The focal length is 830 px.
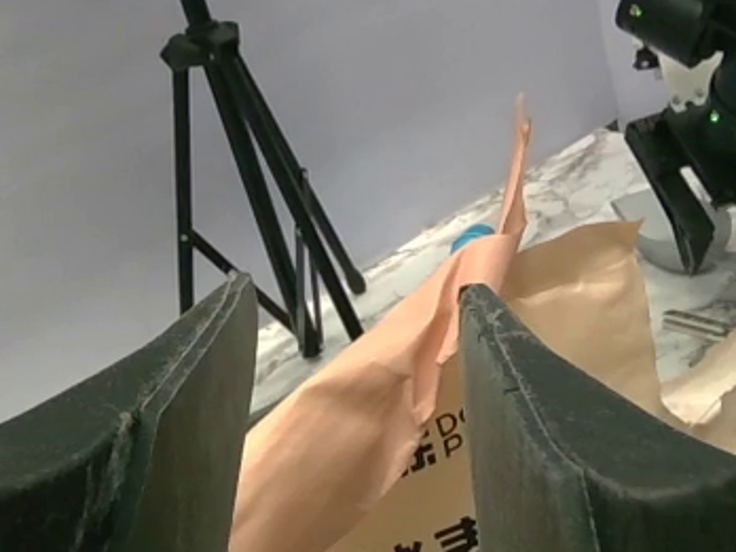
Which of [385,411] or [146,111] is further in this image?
[146,111]

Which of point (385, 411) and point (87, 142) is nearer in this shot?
point (385, 411)

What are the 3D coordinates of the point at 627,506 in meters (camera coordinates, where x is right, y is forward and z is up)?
(0.013, 0.043, -0.012)

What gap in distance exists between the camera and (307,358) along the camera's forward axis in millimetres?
772

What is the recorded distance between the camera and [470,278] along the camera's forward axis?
22.2 centimetres

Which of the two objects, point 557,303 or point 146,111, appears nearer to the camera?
point 557,303

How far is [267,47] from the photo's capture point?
79.0 centimetres

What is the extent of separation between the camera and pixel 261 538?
0.191 metres

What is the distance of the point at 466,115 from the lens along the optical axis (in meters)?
0.949

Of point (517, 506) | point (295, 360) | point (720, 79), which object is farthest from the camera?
point (295, 360)

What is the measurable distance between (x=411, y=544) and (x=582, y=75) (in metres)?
0.897

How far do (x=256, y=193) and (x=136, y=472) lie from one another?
24.32 inches

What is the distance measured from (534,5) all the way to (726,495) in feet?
3.308

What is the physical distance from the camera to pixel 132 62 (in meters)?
0.726

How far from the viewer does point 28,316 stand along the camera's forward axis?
0.731 metres

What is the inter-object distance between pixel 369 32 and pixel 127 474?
0.820m

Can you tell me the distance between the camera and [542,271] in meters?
0.254

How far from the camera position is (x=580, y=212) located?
0.881 m

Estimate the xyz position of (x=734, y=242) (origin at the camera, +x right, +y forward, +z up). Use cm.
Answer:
(33.5, 74.5, 3.1)

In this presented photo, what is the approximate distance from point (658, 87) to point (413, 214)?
0.372 m

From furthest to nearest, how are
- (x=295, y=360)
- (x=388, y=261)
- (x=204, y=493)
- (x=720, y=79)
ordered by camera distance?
(x=388, y=261), (x=295, y=360), (x=720, y=79), (x=204, y=493)

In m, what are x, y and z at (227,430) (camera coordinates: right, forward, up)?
(-0.019, 0.118, -0.021)

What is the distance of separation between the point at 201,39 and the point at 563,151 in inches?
22.37
